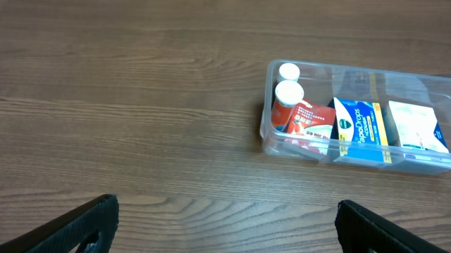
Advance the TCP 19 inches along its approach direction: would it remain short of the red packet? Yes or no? no
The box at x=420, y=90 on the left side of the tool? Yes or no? no
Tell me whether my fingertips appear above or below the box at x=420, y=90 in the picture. below
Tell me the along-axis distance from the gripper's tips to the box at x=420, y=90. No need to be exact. 11 inches
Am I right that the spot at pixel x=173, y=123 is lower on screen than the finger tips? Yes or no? no
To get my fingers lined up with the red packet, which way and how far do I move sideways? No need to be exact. right 6 inches
